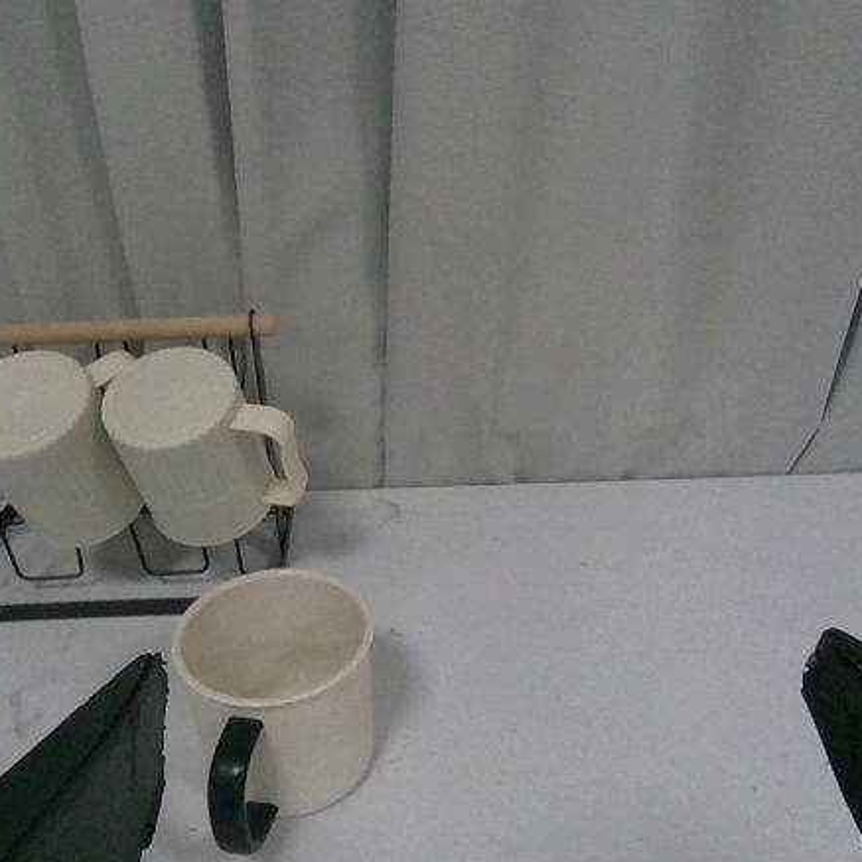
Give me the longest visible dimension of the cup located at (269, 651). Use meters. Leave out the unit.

0.119

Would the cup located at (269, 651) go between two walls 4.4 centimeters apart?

no

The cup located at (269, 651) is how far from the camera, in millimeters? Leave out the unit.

428

